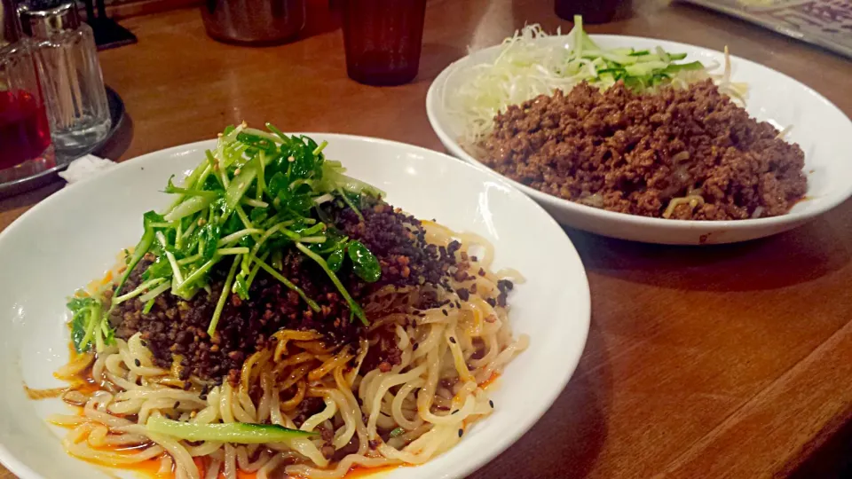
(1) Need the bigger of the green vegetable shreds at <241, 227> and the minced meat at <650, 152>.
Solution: minced meat
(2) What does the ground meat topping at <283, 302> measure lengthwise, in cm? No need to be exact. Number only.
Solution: 13
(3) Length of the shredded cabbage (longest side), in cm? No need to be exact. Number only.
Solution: 17
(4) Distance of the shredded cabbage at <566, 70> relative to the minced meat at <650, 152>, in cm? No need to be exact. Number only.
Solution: 14
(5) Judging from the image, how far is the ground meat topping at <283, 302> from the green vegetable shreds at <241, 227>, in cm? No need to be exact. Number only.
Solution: 3
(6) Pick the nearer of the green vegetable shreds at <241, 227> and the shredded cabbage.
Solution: green vegetable shreds
